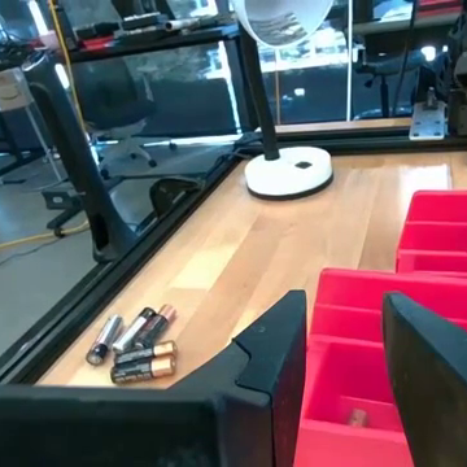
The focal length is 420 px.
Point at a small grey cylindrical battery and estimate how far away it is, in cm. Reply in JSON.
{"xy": [97, 352], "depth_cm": 34.9}
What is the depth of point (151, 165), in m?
3.404
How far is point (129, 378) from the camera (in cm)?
32.7
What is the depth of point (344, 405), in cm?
28.0
